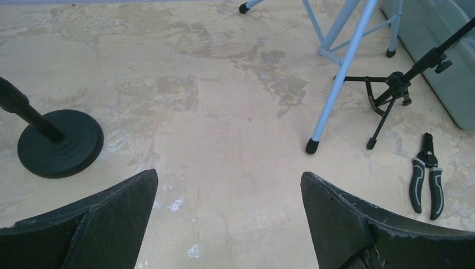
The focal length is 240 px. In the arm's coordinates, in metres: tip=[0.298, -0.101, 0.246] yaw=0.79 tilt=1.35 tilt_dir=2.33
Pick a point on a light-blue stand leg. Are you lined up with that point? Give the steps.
Light-blue stand leg: at (312, 145)
Where the gripper would land if it went straight down: (210, 229)
Offset right in the image ≈ 0.165 m
Offset up in the image ≈ 0.138 m
Image right, in the arm's axes = (cos(yaw), sin(yaw)) = (cos(0.79), sin(0.79)) = (0.704, 0.710)
Image up, in the arm's axes = (-sin(yaw), cos(yaw)) = (-0.710, 0.704)
Move = offset right · image right + offset up · image up = 0.165 · (0.704, 0.710) + 0.138 · (-0.710, 0.704) = (0.018, 0.214) m
Goal = tip + move = (0.298, -0.101) + (0.018, 0.214) = (0.316, 0.113) m
Length of the move = √(0.018² + 0.214²) = 0.215 m
Lined up (within 0.02 m)? 0.215 ≥ 0.02, so no
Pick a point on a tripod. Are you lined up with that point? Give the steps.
Tripod: at (398, 80)
Where the gripper would land if it went straight down: (210, 229)
Offset right in the image ≈ 0.304 m
Offset up in the image ≈ 0.234 m
Image right, in the arm's axes = (cos(yaw), sin(yaw)) = (cos(0.79), sin(0.79)) = (0.704, 0.710)
Image up, in the arm's axes = (-sin(yaw), cos(yaw)) = (-0.710, 0.704)
Move = offset right · image right + offset up · image up = 0.304 · (0.704, 0.710) + 0.234 · (-0.710, 0.704) = (0.048, 0.381) m
Goal = tip + move = (0.298, -0.101) + (0.048, 0.381) = (0.346, 0.280) m
Length of the move = √(0.048² + 0.381²) = 0.384 m
Lined up (within 0.02 m)? 0.384 ≥ 0.02, so no
